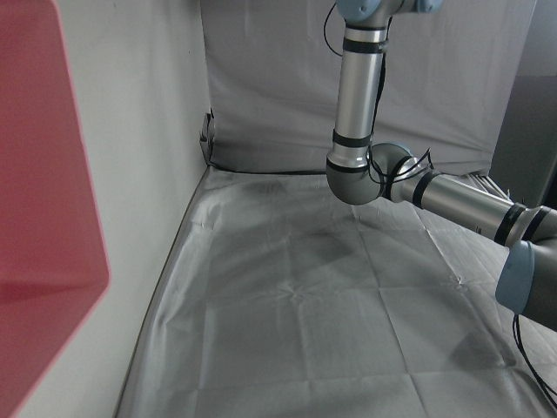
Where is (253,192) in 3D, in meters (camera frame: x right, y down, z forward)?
(-0.076, -0.046, 1.171)

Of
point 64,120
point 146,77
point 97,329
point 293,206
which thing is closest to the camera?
point 64,120

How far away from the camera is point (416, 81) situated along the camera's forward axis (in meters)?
1.221

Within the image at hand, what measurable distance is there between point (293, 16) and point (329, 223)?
603 millimetres

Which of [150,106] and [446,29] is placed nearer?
[150,106]

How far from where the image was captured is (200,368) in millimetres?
695

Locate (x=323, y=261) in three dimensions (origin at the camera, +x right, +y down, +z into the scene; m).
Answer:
(0.102, 0.124, 0.944)

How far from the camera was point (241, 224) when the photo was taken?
104.8 centimetres

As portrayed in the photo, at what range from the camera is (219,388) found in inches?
26.24

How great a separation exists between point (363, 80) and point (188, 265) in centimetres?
52.8

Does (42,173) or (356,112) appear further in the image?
(356,112)

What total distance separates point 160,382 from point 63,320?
1.294 ft

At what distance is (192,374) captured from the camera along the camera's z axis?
68.5 centimetres

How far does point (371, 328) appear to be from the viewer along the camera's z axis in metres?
0.780

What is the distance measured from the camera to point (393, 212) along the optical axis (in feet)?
3.688

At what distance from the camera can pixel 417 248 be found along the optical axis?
0.989m

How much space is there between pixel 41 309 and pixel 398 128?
46.14 inches

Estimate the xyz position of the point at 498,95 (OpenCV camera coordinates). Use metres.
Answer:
(0.671, -0.349, 1.232)

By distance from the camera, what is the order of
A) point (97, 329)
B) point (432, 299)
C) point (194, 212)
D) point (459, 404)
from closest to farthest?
point (97, 329) → point (459, 404) → point (432, 299) → point (194, 212)

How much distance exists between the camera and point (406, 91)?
1.238m

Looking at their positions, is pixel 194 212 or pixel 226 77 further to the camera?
pixel 226 77

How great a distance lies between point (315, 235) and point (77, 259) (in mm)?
725

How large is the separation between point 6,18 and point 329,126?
3.635 ft
